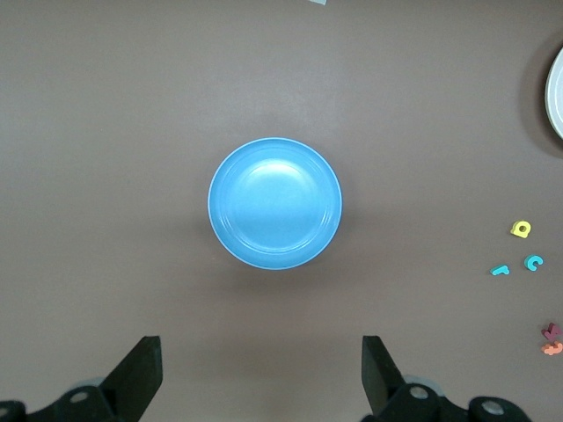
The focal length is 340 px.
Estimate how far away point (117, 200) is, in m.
0.52
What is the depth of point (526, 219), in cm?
53.6
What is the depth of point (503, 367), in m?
0.58
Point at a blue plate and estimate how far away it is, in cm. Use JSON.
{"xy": [274, 201], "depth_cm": 52.0}
